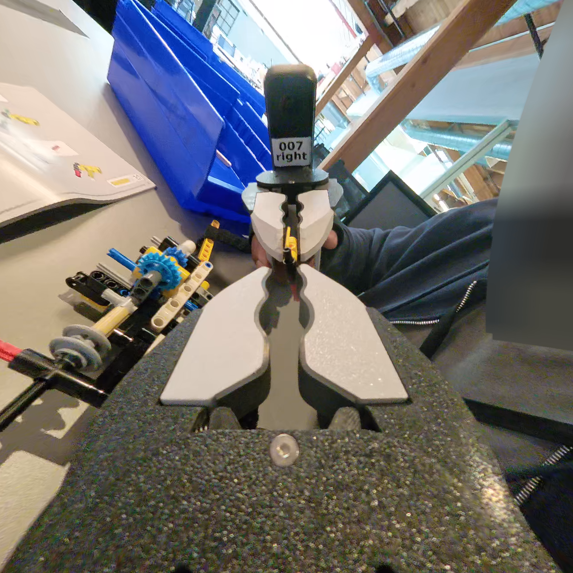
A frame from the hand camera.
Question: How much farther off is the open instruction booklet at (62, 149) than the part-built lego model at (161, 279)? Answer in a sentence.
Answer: Along the optical axis, the open instruction booklet at (62, 149) is offset behind the part-built lego model at (161, 279) by 78 millimetres.

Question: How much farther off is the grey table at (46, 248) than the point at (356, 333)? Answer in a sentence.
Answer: Along the optical axis, the grey table at (46, 248) is offset behind the point at (356, 333) by 63 millimetres.

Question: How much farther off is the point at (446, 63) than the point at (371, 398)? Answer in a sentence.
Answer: Along the optical axis, the point at (446, 63) is offset behind the point at (371, 398) by 1277 millimetres.

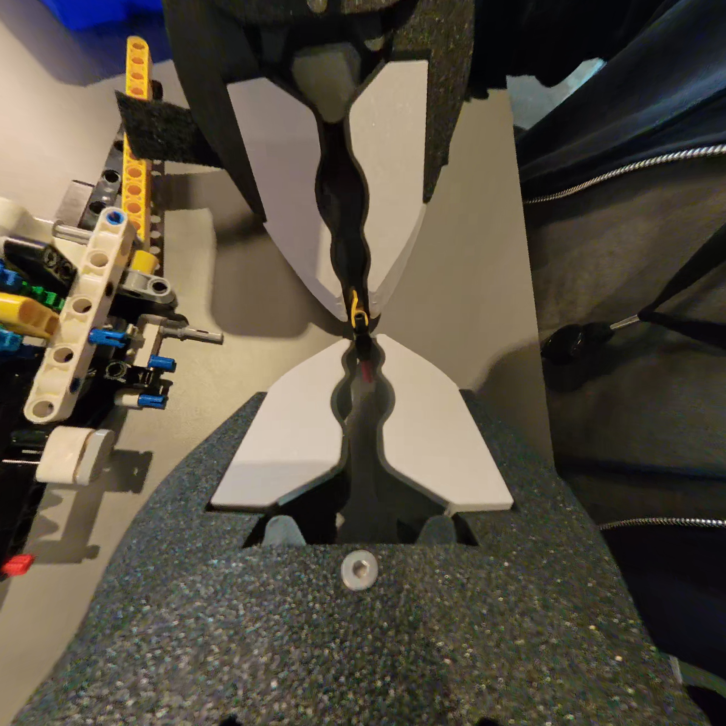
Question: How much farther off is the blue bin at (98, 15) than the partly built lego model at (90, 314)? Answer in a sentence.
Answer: Along the optical axis, the blue bin at (98, 15) is offset behind the partly built lego model at (90, 314) by 52 millimetres.

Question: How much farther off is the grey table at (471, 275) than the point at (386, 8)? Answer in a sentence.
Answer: Along the optical axis, the grey table at (471, 275) is offset behind the point at (386, 8) by 117 millimetres.

